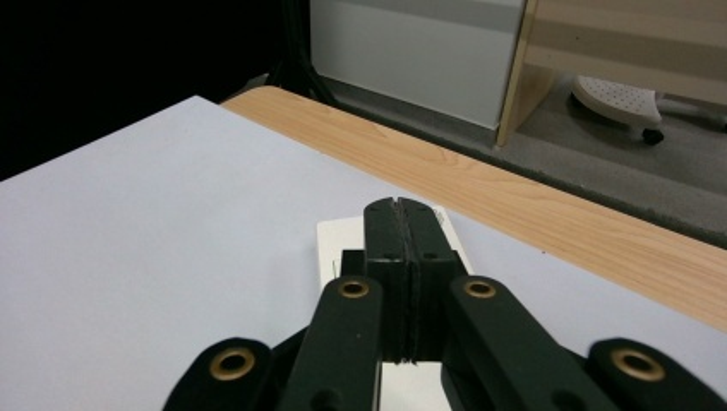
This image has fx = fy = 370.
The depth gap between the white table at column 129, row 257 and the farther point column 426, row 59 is 1.112 metres.
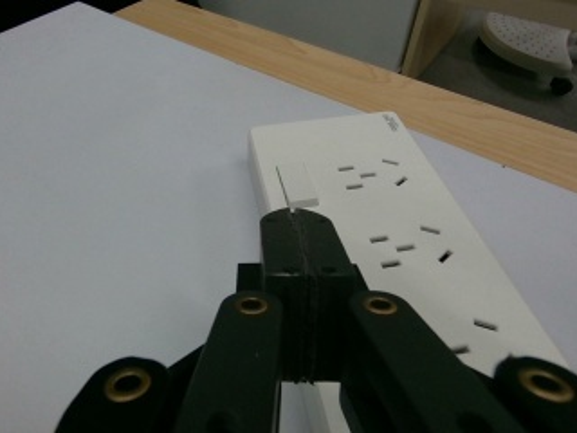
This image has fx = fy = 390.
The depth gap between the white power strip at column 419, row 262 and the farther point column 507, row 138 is 0.130 metres.
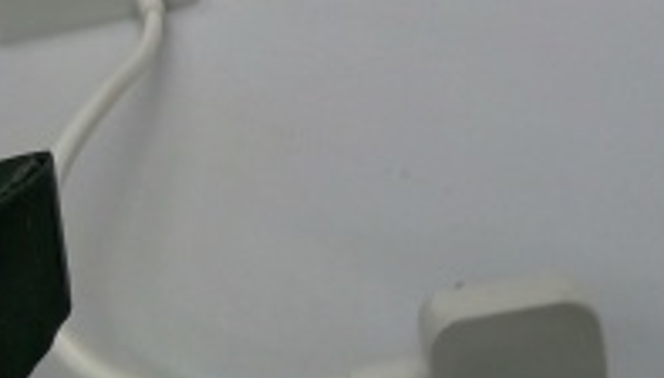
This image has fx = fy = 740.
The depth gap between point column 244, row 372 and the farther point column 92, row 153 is 0.061 metres.
